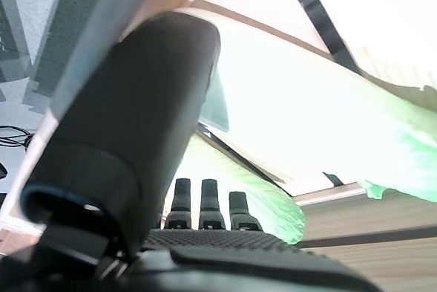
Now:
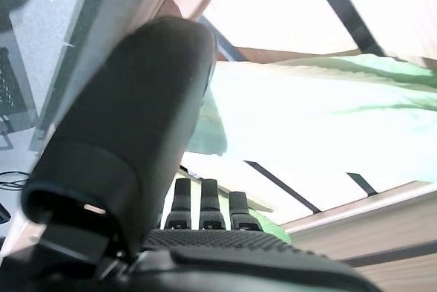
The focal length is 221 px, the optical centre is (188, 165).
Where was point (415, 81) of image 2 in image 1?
out of view
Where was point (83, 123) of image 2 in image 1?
on the gripper
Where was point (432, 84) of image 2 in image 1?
out of view
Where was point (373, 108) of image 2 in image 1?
out of view
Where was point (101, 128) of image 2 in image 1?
on the gripper
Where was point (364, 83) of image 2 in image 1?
out of view
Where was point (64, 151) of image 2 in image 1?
on the gripper
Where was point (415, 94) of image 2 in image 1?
out of view
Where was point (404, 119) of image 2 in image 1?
out of view
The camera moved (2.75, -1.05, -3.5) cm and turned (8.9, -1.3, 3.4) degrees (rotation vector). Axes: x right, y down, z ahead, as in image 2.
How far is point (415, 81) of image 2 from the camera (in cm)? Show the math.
Same point in image 1: out of view, so can't triangulate
Depth: about 17.0 cm
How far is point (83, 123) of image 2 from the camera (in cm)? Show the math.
Same point in image 1: it moves with the camera, so can't triangulate
Depth: about 5.6 cm
